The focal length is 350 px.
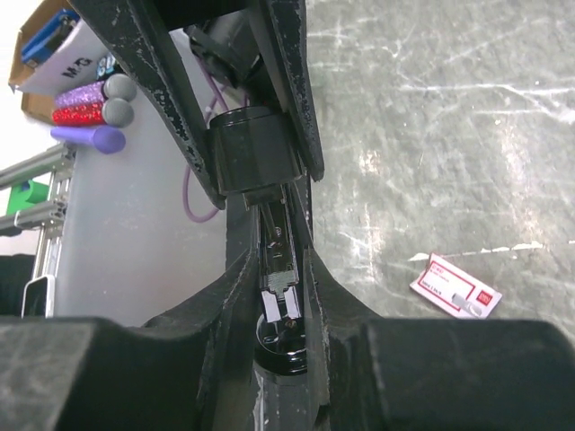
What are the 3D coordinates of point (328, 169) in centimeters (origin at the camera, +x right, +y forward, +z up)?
(4.1, 42.0, 5.3)

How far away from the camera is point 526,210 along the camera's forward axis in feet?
1.028

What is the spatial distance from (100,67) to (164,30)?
27.04 inches

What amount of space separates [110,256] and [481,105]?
556mm

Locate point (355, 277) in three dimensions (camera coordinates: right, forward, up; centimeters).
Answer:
(6.4, 37.1, -6.7)

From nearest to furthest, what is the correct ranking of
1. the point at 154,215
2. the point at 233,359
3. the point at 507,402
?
the point at 507,402
the point at 233,359
the point at 154,215

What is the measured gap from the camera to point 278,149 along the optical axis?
11.1 cm

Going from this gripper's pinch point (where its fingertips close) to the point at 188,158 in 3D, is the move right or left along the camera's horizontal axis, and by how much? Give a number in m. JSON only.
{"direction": "left", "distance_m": 0.028}

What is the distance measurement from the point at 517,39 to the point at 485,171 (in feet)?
0.479

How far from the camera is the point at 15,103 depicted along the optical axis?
202.2 cm

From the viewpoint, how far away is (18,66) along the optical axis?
2.368ft

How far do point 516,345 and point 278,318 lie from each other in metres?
0.109

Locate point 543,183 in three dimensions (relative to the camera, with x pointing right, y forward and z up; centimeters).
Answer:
(22.3, 31.3, 2.7)

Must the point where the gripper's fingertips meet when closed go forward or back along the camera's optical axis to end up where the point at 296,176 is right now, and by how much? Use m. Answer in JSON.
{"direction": "back", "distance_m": 0.035}

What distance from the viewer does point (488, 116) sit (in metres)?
0.350

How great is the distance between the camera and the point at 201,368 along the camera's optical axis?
6.1cm

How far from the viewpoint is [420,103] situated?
38.7cm

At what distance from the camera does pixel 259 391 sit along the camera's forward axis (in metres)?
0.384

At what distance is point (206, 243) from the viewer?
0.474 meters

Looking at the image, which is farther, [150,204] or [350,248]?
[150,204]

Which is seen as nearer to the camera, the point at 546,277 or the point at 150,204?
the point at 546,277

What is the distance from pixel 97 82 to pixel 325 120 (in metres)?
0.472

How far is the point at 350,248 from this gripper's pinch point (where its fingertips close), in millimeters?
243

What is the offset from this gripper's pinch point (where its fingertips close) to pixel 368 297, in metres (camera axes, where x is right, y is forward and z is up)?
(0.081, 0.210, -0.067)

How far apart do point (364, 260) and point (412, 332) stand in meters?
0.346

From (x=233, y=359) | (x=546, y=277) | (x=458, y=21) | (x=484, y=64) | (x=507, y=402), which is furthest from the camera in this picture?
(x=458, y=21)
